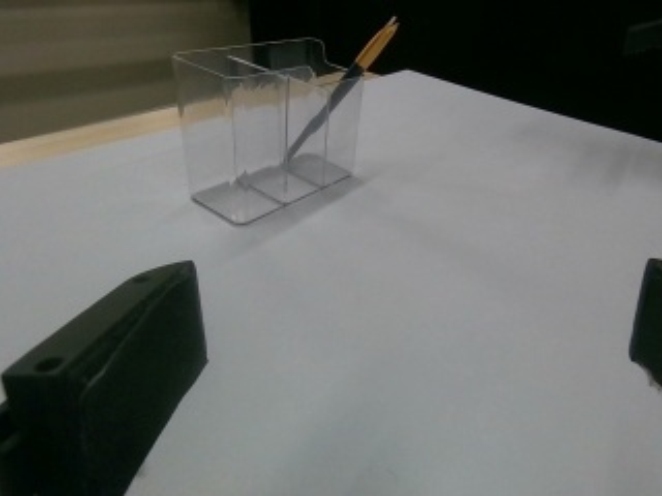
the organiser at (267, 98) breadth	13.1cm
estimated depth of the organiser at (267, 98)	27.7cm
